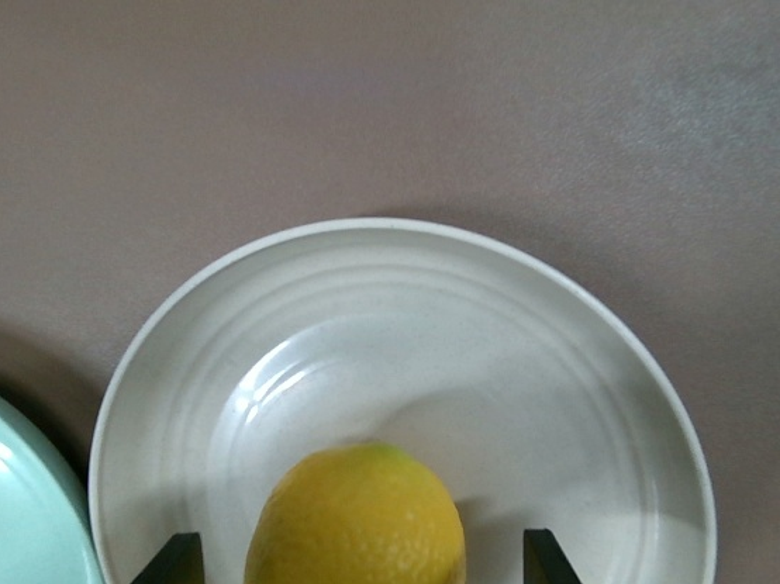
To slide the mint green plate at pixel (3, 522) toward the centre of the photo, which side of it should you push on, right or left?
left
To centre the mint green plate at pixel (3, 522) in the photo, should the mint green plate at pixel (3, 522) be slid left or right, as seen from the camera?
right
